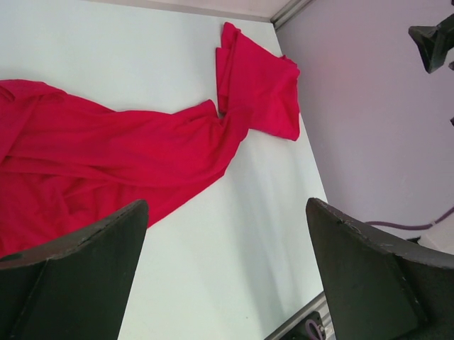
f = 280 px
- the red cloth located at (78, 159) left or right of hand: left
